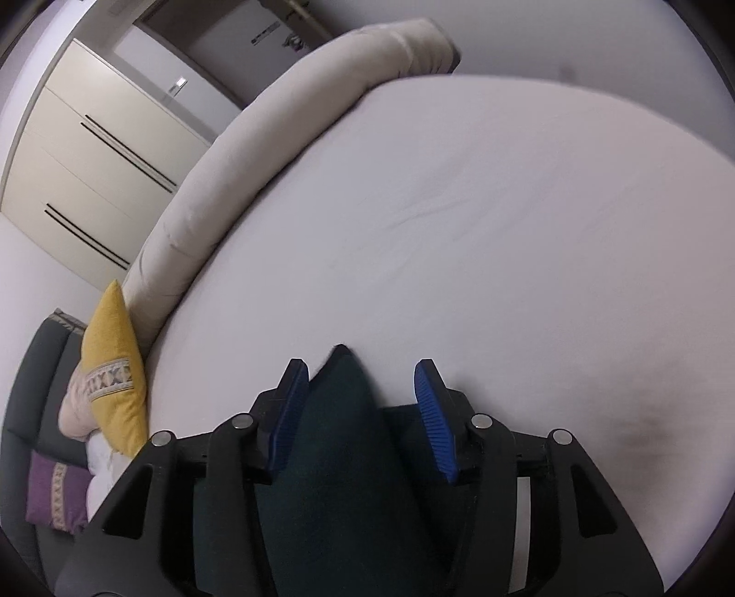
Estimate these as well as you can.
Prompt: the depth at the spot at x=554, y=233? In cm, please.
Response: Approximately 15.1 centimetres

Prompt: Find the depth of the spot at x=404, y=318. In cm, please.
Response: Approximately 19.9 centimetres

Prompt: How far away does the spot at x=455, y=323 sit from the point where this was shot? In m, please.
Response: Approximately 0.173 metres

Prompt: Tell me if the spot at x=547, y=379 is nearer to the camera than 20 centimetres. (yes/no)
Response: Yes

